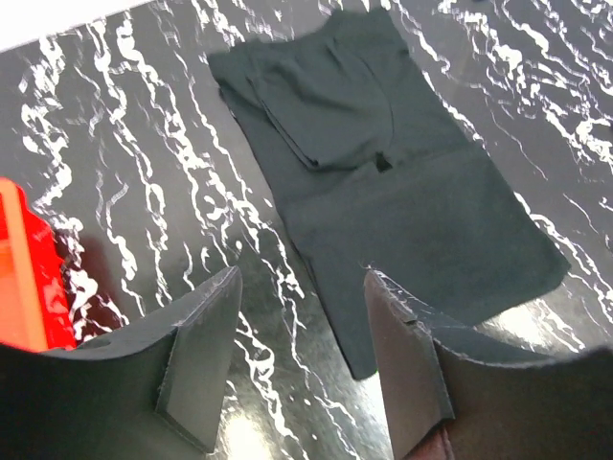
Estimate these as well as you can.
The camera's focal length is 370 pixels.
In image terms, is the black fabric seen at (381, 186) left of the end effector? nope
